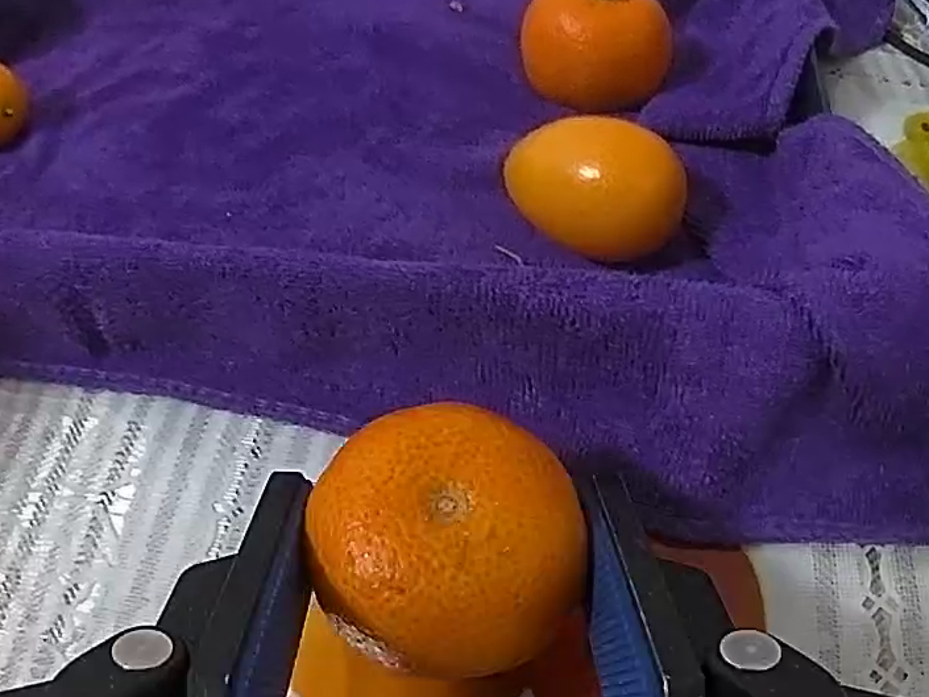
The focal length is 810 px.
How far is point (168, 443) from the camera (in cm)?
16.5
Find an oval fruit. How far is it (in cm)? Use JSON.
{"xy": [601, 186], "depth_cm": 16.7}
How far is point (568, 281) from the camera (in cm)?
13.4
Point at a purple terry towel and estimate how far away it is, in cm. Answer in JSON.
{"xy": [249, 198], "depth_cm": 21.6}
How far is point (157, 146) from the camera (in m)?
0.239
